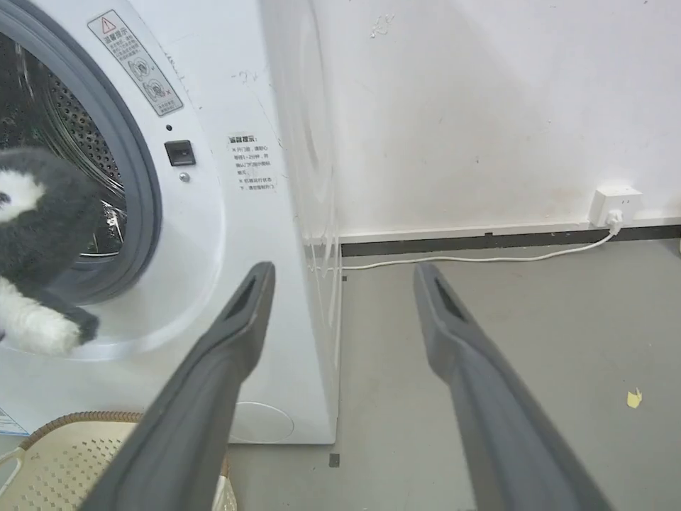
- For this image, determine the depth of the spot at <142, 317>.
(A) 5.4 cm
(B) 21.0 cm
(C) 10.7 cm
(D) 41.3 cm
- (D)
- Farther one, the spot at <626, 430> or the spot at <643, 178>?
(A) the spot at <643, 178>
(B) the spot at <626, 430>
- (A)
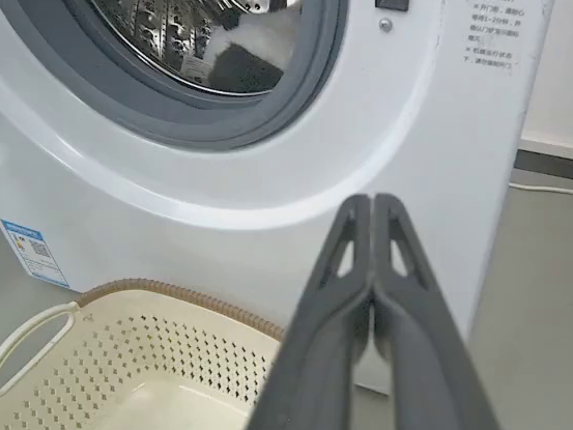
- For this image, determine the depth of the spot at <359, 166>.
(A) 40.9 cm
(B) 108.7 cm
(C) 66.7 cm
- (A)
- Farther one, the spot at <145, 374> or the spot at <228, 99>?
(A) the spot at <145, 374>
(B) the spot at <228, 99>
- (A)
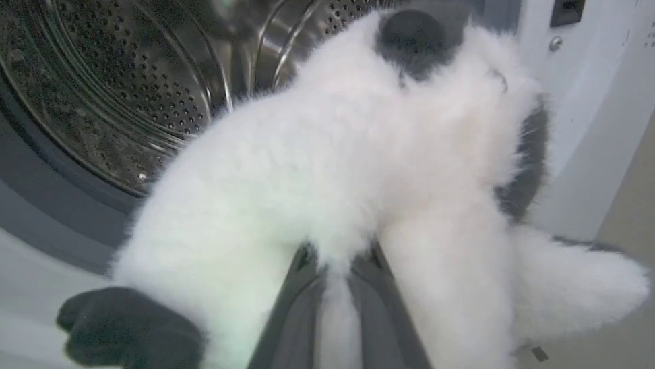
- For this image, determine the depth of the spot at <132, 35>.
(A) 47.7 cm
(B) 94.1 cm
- (A)
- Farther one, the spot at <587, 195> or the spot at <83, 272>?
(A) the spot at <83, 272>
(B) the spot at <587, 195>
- (B)
